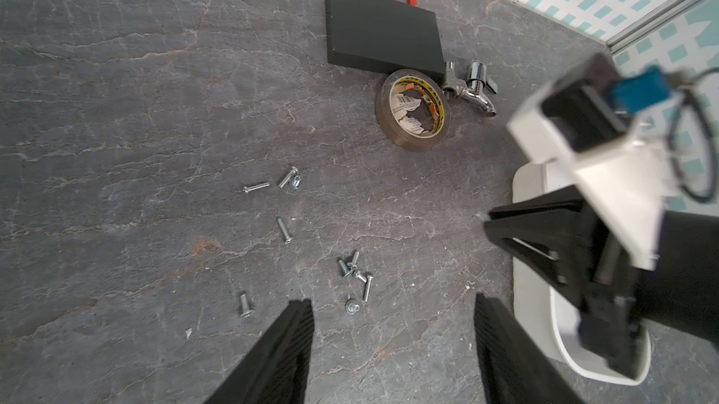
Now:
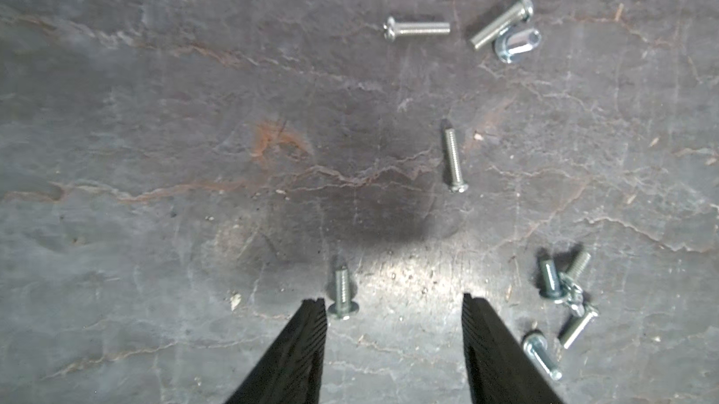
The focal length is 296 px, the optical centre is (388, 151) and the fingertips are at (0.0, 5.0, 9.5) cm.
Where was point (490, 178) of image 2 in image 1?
[303, 234]
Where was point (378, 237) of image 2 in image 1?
[258, 275]
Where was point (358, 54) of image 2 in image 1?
[234, 202]
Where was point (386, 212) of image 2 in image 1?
[260, 262]
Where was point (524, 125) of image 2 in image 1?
[311, 209]
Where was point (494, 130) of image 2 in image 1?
[299, 214]
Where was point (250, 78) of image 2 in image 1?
[189, 224]
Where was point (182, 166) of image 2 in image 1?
[159, 270]
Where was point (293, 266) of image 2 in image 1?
[218, 303]
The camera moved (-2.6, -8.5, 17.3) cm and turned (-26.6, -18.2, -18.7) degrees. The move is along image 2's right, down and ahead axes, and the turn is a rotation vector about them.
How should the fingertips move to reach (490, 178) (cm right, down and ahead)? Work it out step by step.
Match in image 1: (303, 234)
Lens distortion: small, but non-square pixels can throw off triangulation
Estimated depth ~ 11.6 cm
Right of the camera = (x - centre x) * depth / focal length = (490 - 388) * 11.6 / 296 = 4.0 cm
Down from the camera = (y - centre y) * depth / focal length = (178 - 151) * 11.6 / 296 = 1.1 cm
From the fingertips = (right, down, depth) - fingertips = (4.0, 1.1, 11.6) - (0.0, 5.0, 9.5) = (4.0, -3.9, 2.1) cm
If I closed now, would that point be between the fingertips? no
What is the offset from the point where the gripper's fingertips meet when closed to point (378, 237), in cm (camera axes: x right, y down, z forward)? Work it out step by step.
Match in image 1: (258, 275)
Lens distortion: small
Corrected for the turn = (258, 275) rotated by (26.6, 18.2, 18.7) degrees = (356, 101)
Disparity in y = 101 - 237 = -136 px
Pixels from centre = 101 - 151 = -50 px
Depth = (focal length * move down - pixels from centre * move ahead) / disparity = (296 * (-8.5) - (-50) * 17.3) / (-136) = (-2516 - (-865)) / (-136) = -1651 / (-136) = 12.1 cm
Right of the camera ~ -0.4 cm
Down from the camera ~ 3.3 cm
From the fingertips = (right, down, depth) - fingertips = (-0.4, 3.3, 12.1) - (0.0, 5.0, 9.5) = (-0.4, -1.7, 2.6) cm
If I closed now, would that point be between the fingertips? no
